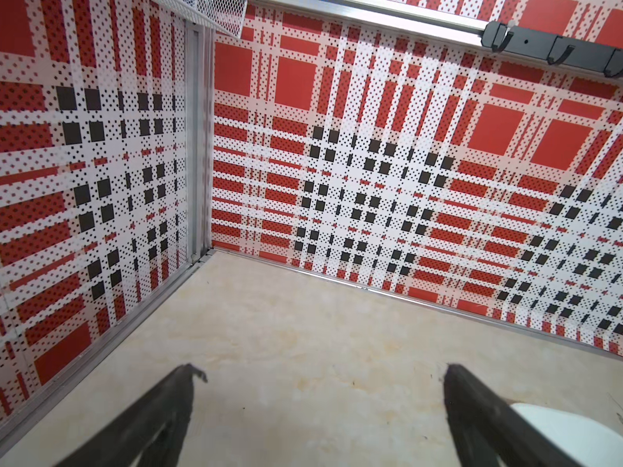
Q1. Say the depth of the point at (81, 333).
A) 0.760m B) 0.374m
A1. B)

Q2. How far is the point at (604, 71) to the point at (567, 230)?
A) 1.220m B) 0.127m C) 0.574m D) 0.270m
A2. D)

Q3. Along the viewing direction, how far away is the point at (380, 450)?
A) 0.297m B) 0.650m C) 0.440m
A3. A)

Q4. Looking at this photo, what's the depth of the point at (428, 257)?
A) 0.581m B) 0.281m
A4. A)

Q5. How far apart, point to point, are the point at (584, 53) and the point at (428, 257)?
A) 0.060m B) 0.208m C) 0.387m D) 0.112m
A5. C)

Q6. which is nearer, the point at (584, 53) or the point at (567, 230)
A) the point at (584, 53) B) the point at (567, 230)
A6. A)

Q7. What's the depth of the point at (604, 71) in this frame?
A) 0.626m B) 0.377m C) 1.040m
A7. B)

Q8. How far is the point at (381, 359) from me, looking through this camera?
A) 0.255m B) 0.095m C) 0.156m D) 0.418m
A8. D)

